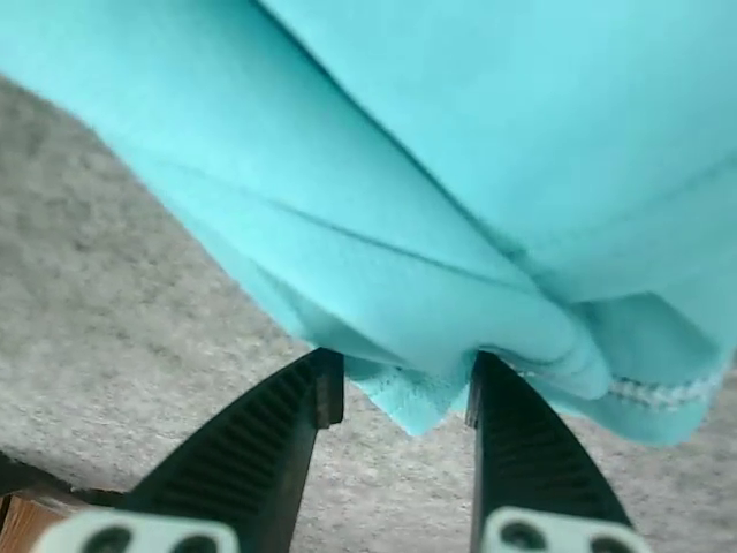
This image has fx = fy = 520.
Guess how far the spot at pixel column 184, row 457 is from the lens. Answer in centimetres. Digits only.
9.0

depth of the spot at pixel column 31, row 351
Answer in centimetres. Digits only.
15.5

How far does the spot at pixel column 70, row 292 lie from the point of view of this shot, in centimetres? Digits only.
13.1

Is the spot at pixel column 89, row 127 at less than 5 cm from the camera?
no

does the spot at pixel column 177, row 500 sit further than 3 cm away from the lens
yes

